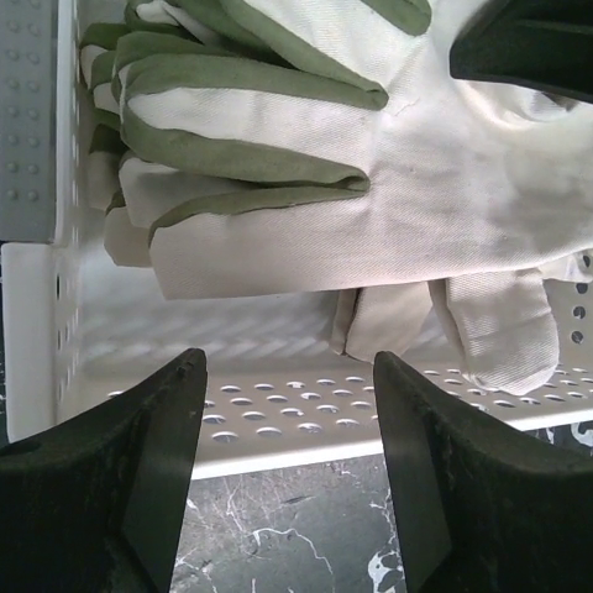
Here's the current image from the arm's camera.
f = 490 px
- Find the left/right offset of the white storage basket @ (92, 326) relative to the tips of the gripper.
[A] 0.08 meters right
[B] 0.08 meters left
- B
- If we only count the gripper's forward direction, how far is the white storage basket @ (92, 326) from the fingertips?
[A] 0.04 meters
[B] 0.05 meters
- A
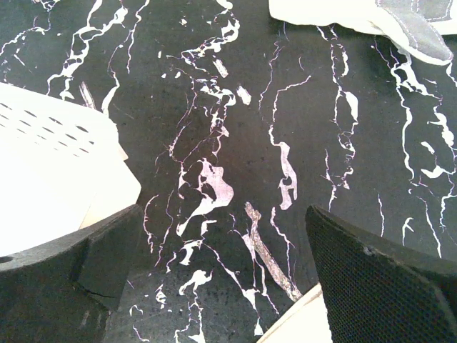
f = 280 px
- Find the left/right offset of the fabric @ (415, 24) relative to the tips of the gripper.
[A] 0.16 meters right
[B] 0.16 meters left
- A
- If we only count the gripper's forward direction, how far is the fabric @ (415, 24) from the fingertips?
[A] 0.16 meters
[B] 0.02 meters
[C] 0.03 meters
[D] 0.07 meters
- A
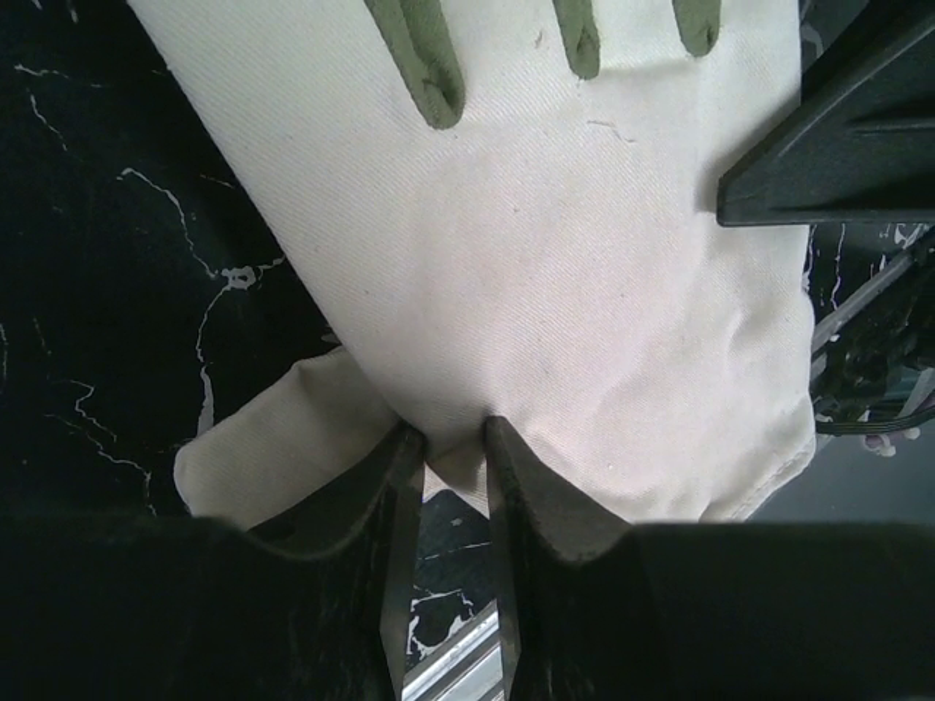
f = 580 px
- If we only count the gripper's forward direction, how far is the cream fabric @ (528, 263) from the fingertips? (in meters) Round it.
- 0.02 meters
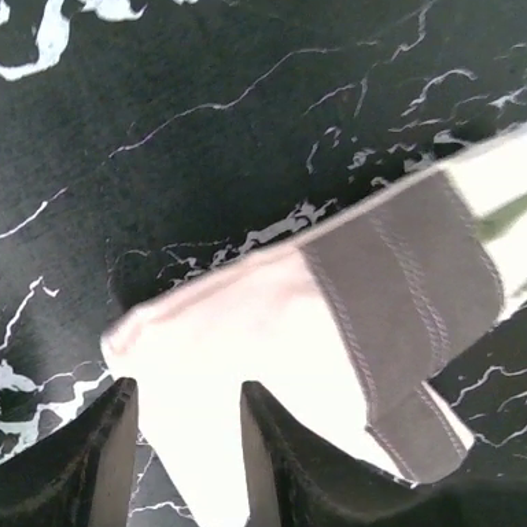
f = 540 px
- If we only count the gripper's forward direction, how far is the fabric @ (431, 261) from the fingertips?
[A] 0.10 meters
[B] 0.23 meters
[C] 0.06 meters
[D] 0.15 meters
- A
